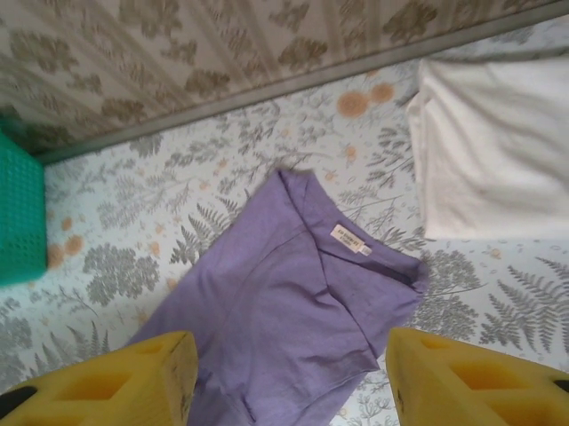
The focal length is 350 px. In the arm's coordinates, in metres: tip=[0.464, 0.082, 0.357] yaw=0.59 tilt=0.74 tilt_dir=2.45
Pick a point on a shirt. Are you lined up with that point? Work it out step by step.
Shirt: pixel (284, 302)
Going straight down, the gripper lands at: (361, 314)
Offset right in the picture ≈ -0.091 m
Offset up in the picture ≈ 0.015 m
Picture right, in the arm's axes = (cos(yaw), sin(yaw)) = (cos(0.59), sin(0.59)) = (0.831, 0.556)
Picture up, in the arm's axes = (-sin(yaw), cos(yaw)) = (-0.556, 0.831)
Move = offset right · picture right + offset up · picture up = -0.091 · (0.831, 0.556) + 0.015 · (-0.556, 0.831) = (-0.084, -0.038) m
Target = tip + move = (0.464, 0.082) + (-0.084, -0.038) = (0.380, 0.044) m
Length of the move = √((-0.084)² + (-0.038)²) = 0.092 m
Lined up (within 0.02 m)? 0.092 ≥ 0.02, so no
